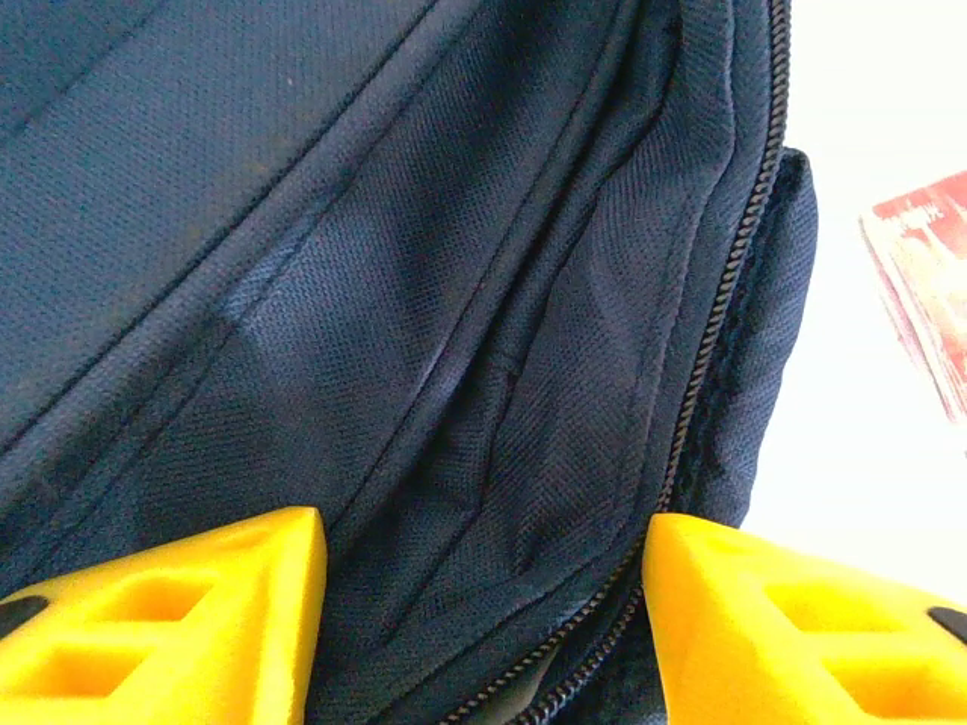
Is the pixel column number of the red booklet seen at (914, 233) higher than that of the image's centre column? yes
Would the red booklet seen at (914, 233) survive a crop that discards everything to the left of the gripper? yes
